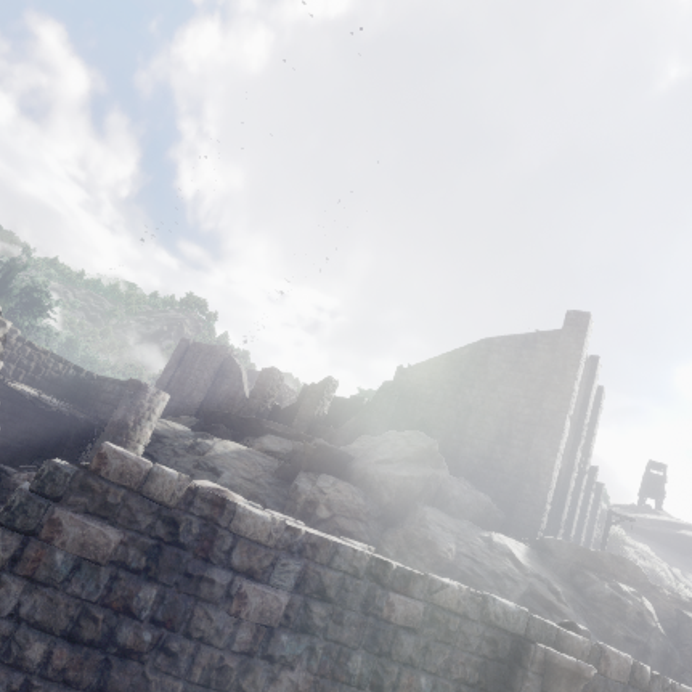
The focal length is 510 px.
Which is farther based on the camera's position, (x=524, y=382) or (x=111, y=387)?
(x=524, y=382)

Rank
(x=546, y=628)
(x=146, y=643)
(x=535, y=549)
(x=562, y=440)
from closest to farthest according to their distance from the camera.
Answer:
(x=146, y=643)
(x=546, y=628)
(x=535, y=549)
(x=562, y=440)

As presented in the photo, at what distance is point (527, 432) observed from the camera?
1051 inches

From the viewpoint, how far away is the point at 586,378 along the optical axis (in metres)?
30.9

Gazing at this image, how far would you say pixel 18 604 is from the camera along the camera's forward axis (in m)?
5.57

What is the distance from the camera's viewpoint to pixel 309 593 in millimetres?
6678

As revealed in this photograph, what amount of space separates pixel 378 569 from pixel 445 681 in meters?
1.90

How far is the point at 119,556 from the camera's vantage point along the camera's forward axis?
5981mm

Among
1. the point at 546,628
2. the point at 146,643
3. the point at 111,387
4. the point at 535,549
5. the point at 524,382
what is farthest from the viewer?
the point at 524,382

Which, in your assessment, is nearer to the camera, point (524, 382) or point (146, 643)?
point (146, 643)

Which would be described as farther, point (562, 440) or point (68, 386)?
point (562, 440)

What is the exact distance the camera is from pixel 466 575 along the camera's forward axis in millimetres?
17769

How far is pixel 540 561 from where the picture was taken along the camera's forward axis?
20.0m

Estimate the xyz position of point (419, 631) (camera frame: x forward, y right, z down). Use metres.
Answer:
(7.20, 1.04, 4.03)

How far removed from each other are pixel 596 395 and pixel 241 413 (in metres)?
24.4

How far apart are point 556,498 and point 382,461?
1158 cm

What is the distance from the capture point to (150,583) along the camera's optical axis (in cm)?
604

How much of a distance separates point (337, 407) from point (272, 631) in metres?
32.7

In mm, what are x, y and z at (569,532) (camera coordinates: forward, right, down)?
(31561, 13816, 11611)

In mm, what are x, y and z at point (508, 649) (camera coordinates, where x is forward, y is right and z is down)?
(7643, 2427, 4551)

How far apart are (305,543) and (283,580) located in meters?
0.52

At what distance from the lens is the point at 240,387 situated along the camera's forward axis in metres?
37.7

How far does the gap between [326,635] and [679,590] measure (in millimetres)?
42883
